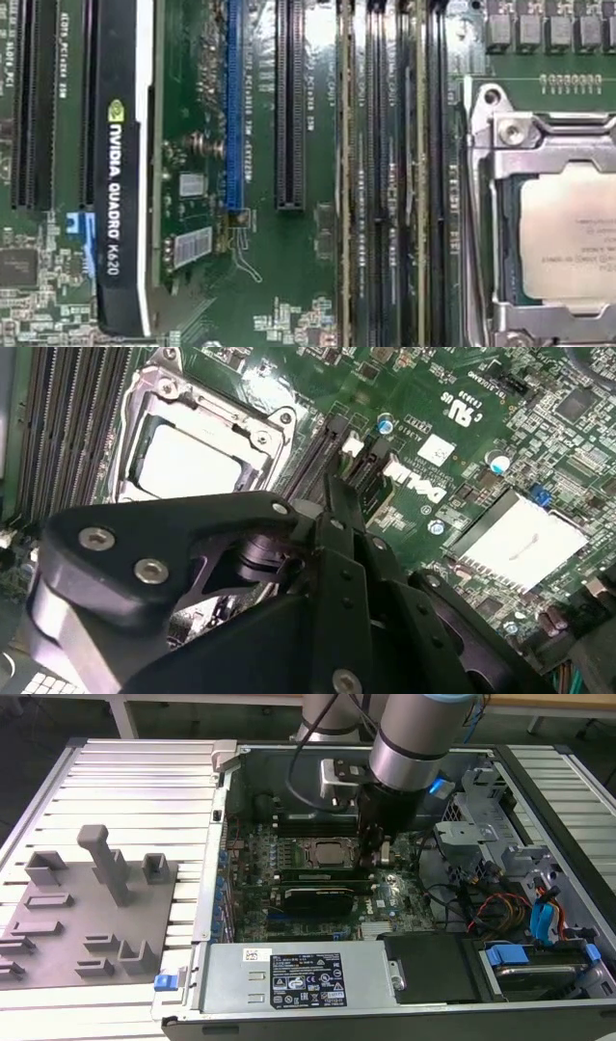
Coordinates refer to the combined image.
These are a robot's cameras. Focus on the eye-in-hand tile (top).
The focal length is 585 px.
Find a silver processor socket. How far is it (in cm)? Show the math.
Position in the image: (581, 232)
Edge pixels: (585, 163), (585, 306)
Apparent size = 306 − 163 = 143 px
True size ≈ 4.7 cm
Depth = focal length × true size / apparent size = 585 × 4.7 / 143 = 19.2 cm
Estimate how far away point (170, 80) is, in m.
0.128
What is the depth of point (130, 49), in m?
0.123
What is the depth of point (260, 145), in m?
0.193
